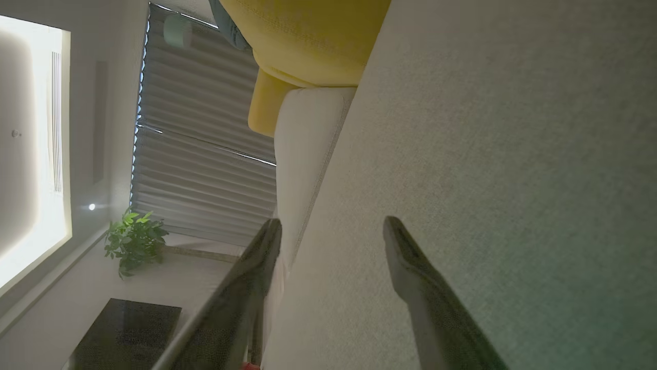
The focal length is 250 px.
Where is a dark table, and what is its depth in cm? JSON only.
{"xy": [128, 334], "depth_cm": 233.9}
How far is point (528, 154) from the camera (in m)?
0.118
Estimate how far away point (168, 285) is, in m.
3.056
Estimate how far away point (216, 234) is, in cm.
417.9
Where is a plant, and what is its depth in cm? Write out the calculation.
Pixel: (133, 244)
Edges: (105, 252), (161, 227)
Apparent span = sqrt((161 - 105)^2 + (252 - 227)^2) = 61 px
True span ≈ 71.0 cm
Depth = focal length * true span / apparent span = 250 * 71.0 / 61 = 291.0 cm
